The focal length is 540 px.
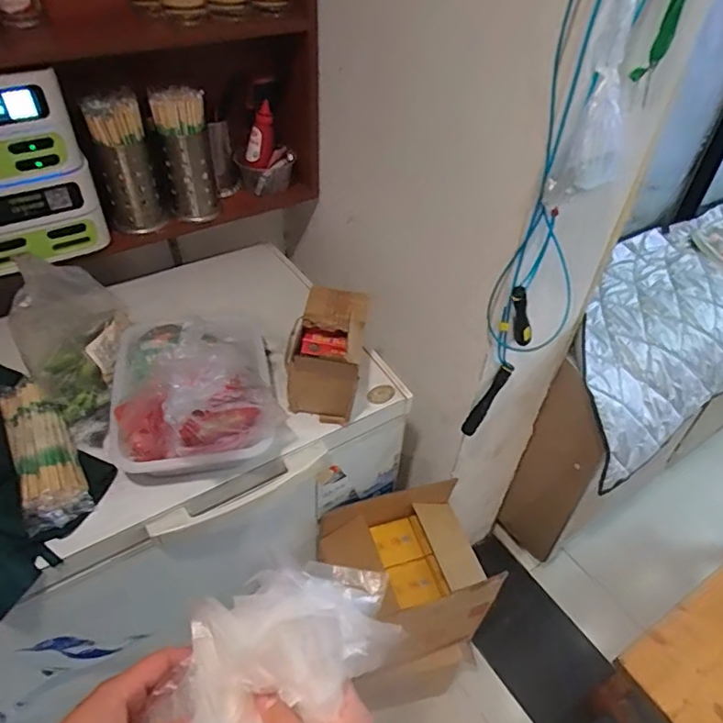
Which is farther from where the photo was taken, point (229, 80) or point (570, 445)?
point (570, 445)

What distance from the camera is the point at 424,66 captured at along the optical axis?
109.8 centimetres

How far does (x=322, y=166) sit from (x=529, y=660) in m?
1.511

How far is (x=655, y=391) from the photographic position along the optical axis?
1270mm

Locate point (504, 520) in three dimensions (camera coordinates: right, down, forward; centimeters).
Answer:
(45.2, 50.4, 171.4)

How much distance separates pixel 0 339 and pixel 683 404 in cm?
155.9

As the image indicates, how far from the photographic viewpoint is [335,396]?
36.85 inches

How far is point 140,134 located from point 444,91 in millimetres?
593

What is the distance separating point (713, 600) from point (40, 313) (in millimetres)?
1479

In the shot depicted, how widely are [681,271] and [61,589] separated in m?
1.573

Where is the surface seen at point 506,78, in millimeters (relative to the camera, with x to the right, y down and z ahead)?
(285, -558, 1066)

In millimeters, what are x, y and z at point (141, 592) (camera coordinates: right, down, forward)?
(-373, 392, 919)

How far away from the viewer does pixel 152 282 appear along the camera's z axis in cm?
126.1

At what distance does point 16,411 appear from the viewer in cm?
88.6

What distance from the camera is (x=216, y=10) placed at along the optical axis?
0.939m

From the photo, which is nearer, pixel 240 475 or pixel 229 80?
pixel 240 475

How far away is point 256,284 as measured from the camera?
1225mm

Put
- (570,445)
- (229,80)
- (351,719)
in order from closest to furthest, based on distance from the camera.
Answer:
1. (351,719)
2. (229,80)
3. (570,445)

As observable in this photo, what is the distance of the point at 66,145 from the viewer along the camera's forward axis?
3.126ft

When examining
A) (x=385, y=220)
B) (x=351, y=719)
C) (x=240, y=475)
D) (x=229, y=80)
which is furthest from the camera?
(x=385, y=220)

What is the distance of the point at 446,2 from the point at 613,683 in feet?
5.084

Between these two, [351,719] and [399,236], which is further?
[399,236]

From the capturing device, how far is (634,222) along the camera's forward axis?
146.7cm
